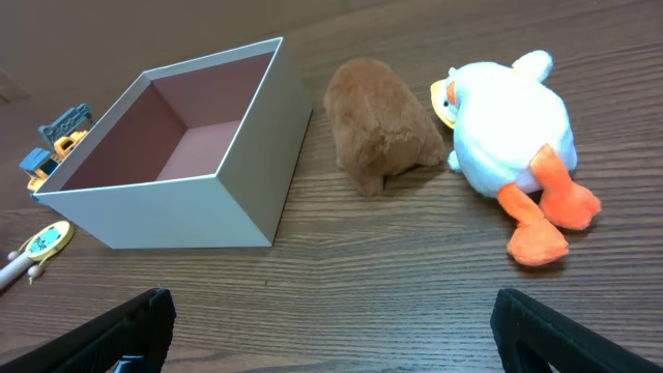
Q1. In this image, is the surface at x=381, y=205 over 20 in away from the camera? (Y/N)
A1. N

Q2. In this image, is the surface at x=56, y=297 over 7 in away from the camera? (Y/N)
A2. Y

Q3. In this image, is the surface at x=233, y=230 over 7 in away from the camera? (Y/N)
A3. Y

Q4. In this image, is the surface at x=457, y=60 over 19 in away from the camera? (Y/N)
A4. N

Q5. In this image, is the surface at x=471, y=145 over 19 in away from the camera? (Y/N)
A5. N

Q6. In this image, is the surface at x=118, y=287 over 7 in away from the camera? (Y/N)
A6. Y

